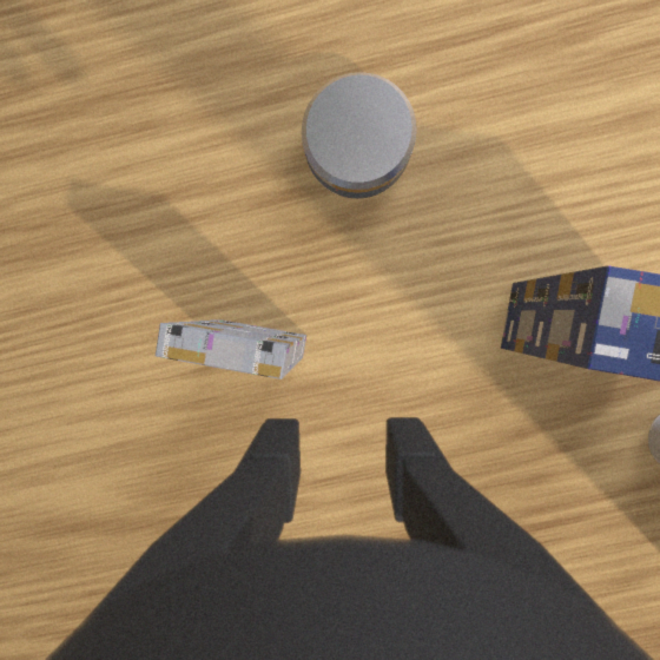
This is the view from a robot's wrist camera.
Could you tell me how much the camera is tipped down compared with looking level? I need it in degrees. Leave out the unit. 87
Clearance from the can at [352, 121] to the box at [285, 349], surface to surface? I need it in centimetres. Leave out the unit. 11.6
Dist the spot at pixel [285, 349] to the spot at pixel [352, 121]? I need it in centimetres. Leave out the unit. 18.3
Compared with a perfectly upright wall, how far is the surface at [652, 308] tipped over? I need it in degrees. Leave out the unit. 90
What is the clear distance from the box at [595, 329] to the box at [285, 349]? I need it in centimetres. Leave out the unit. 15.8
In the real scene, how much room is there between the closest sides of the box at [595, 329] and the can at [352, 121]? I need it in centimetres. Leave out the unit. 12.4
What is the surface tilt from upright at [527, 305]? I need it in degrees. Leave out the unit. 0
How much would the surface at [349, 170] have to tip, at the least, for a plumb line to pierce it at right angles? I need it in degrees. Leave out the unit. 0
